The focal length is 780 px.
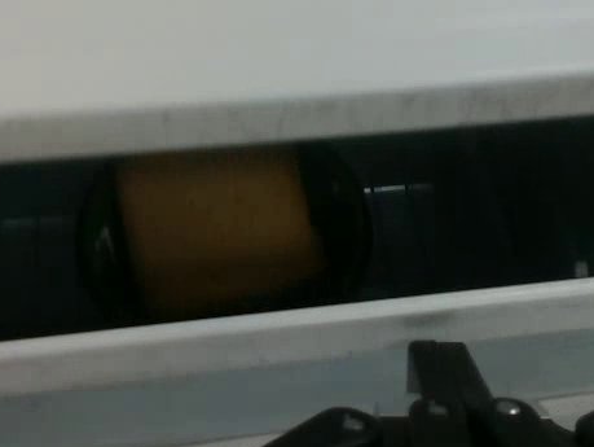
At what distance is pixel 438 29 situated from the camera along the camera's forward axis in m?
0.20

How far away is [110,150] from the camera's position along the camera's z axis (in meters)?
0.20

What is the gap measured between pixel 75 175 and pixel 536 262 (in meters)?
0.30

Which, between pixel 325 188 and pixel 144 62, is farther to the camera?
pixel 325 188

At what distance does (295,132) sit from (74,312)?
12.34 inches

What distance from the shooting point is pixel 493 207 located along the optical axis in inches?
20.76

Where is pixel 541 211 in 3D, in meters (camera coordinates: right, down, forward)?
(0.147, -0.007, 0.470)

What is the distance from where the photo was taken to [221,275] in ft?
1.34

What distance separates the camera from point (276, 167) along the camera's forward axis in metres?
0.43

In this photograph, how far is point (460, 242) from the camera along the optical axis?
51.3cm

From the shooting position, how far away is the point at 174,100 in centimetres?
18.9

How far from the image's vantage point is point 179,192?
16.44 inches

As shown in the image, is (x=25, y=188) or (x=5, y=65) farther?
(x=25, y=188)

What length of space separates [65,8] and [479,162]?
1.285 ft

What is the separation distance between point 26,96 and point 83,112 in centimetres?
1.3

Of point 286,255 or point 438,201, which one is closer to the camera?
point 286,255

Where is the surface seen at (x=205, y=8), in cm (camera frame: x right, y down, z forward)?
(-2.3, -5.4, 20.1)

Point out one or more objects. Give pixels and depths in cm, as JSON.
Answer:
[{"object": "tan loaf", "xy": [212, 232], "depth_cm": 41.4}]
